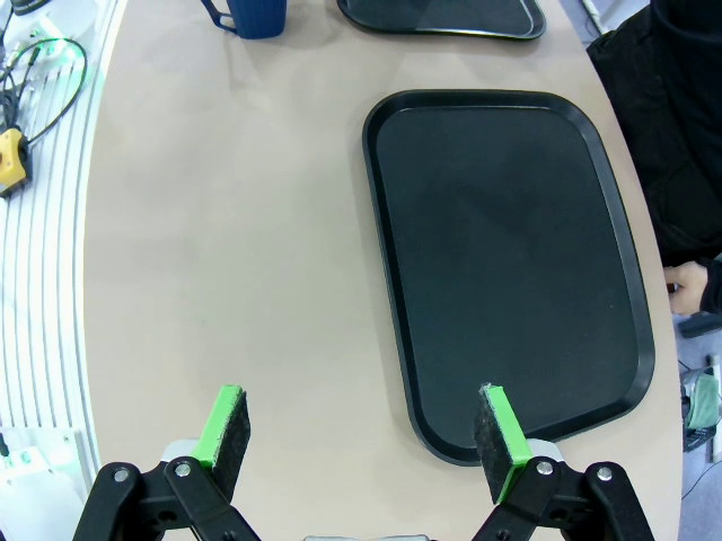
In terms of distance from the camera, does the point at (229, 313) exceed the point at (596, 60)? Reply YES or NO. NO
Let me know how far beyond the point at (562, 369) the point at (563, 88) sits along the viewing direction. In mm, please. 68
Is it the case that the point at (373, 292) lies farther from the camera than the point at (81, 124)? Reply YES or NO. NO
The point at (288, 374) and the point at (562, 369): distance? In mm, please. 246
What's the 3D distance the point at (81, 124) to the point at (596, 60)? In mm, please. 759
